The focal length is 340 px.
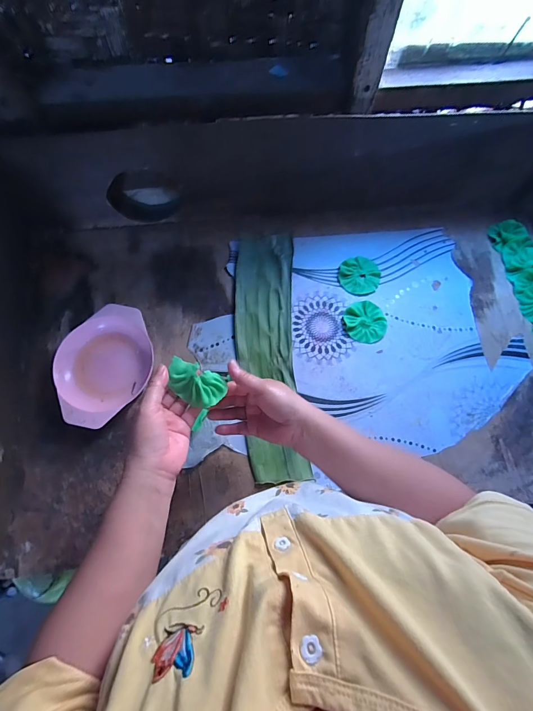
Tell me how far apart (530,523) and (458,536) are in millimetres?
65

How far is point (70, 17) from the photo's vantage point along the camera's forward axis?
1.594 ft

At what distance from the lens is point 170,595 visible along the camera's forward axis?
0.25 metres

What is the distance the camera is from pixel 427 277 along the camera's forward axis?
61.8cm

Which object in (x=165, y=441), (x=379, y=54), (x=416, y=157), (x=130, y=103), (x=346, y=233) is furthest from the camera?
(x=346, y=233)

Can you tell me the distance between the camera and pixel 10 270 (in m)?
0.53

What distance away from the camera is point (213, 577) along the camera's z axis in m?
0.25

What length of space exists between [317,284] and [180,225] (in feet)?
0.89

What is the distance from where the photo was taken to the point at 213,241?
612 millimetres

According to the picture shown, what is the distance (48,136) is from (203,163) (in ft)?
0.76

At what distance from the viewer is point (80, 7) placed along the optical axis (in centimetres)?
47.8

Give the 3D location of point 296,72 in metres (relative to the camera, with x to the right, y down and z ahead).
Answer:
(0.045, -0.427, 0.513)

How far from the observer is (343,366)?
0.56 meters

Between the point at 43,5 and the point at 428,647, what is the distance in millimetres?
806

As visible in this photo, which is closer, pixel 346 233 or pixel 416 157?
pixel 416 157

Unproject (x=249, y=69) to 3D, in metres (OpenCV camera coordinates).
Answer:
(-0.026, -0.438, 0.520)

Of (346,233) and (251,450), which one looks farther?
(346,233)

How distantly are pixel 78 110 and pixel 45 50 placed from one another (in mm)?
114

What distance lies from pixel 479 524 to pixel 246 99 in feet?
2.04

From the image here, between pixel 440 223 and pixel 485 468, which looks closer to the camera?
pixel 485 468

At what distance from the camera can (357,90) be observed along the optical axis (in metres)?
0.51

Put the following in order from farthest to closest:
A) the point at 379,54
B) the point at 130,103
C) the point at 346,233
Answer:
the point at 346,233 → the point at 130,103 → the point at 379,54

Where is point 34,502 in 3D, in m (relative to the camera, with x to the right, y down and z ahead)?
(-0.331, 0.209, 0.483)
